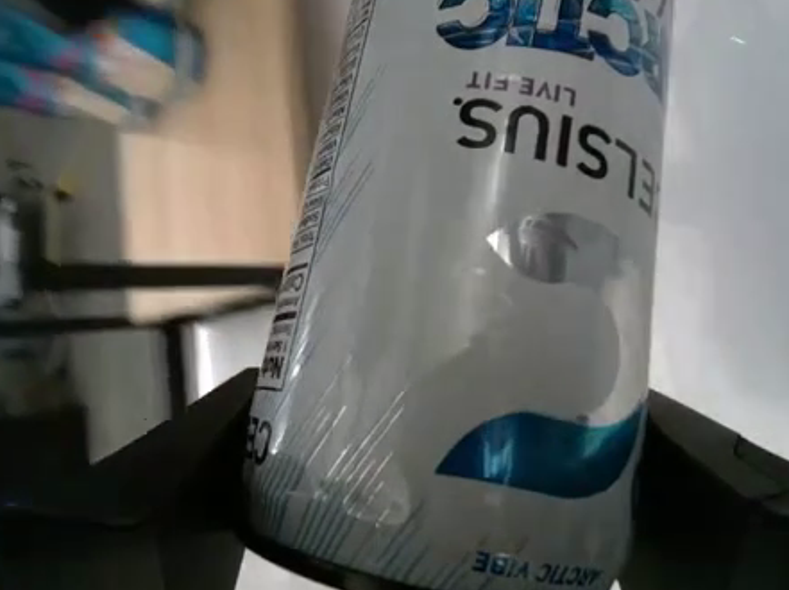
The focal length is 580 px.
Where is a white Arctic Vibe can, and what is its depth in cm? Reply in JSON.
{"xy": [448, 408], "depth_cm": 5.9}
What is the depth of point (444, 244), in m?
0.062
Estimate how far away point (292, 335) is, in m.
0.068
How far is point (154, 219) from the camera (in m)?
0.394
